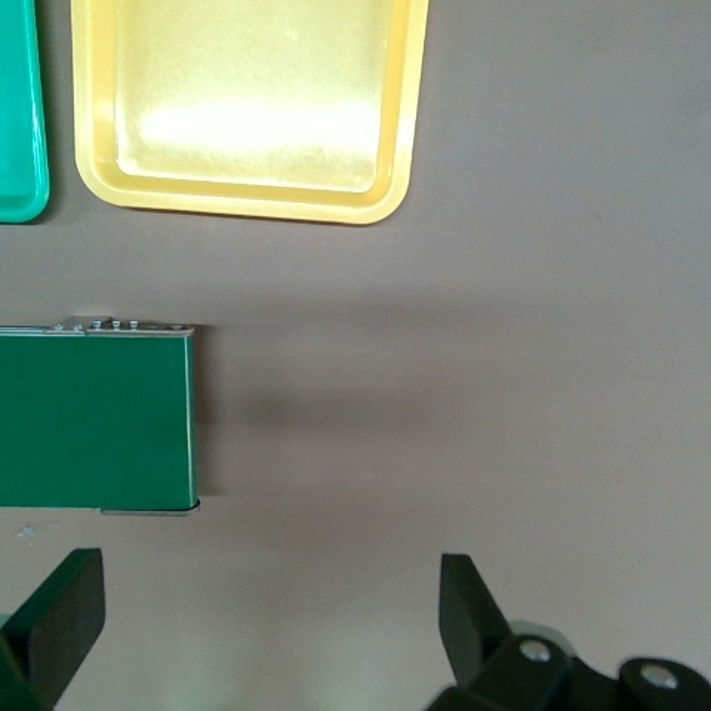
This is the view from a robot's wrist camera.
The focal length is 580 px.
Estimate how much forward motion is left before the fingertips come level with the yellow tray seen at (x=230, y=107). In inches, please. -> 13
The yellow tray seen at (x=230, y=107), left or right of the fingertips, and how much? In inches, please. -> left: 2
